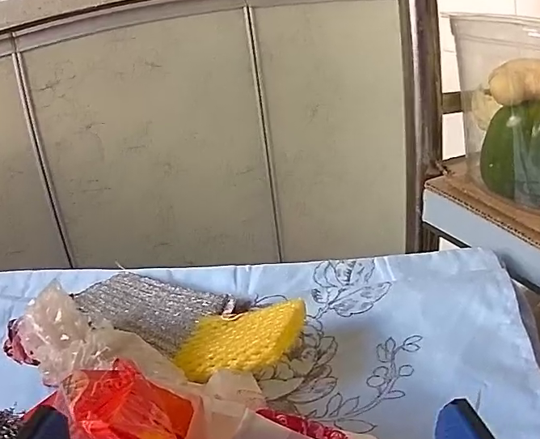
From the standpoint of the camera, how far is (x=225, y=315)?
330 mm

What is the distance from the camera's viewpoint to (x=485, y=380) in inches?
9.93

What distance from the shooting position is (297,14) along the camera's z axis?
33.40 inches

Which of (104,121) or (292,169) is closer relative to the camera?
(104,121)

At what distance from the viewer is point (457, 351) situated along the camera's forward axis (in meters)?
0.28

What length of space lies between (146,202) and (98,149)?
129 mm

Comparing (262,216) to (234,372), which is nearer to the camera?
(234,372)

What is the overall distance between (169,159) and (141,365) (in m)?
0.64

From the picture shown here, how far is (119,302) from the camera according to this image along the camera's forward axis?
1.172 ft

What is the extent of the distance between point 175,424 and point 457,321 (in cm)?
19.4

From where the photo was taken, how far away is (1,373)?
0.31m

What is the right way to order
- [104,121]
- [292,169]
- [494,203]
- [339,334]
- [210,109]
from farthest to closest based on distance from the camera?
[292,169], [210,109], [104,121], [494,203], [339,334]

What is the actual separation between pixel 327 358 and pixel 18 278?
0.30 metres

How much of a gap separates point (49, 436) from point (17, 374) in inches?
10.20

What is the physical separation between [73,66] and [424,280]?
0.64 m

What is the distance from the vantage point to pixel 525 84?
0.34 metres

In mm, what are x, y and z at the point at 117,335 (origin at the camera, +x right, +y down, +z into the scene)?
(-82, 61, 252)

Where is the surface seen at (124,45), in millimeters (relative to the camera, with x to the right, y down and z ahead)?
(-231, -286, 752)

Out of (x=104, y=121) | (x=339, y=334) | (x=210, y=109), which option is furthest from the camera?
(x=210, y=109)

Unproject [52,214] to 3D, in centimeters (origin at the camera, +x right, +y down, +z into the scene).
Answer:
(-36.9, -1.5, 79.1)

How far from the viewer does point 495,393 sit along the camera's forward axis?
0.24 m

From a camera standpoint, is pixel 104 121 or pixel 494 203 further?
pixel 104 121

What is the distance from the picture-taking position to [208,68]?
0.82 m
